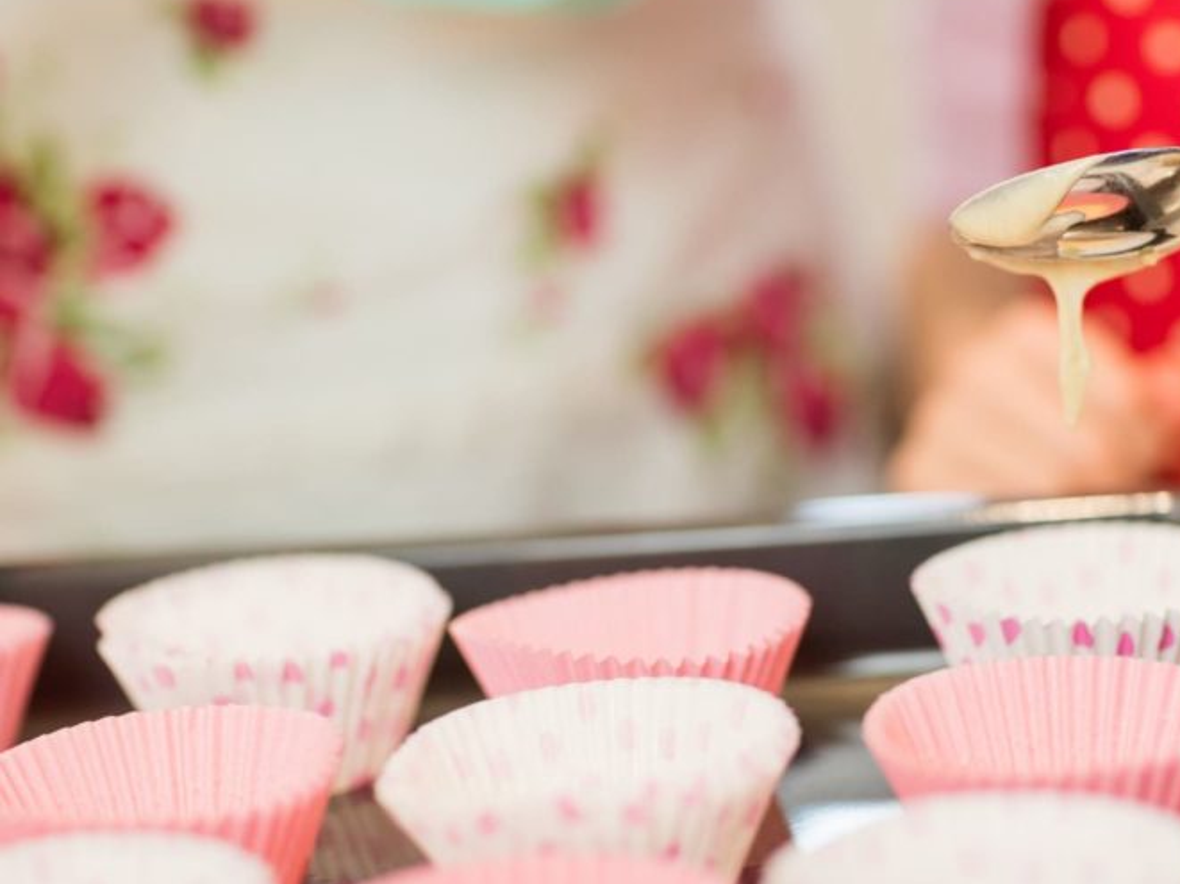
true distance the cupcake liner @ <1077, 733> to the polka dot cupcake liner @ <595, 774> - 0.082 m.
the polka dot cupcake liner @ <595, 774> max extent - 0.069 m.
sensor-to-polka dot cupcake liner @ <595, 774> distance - 0.501 m.
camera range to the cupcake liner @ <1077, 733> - 0.502 m.
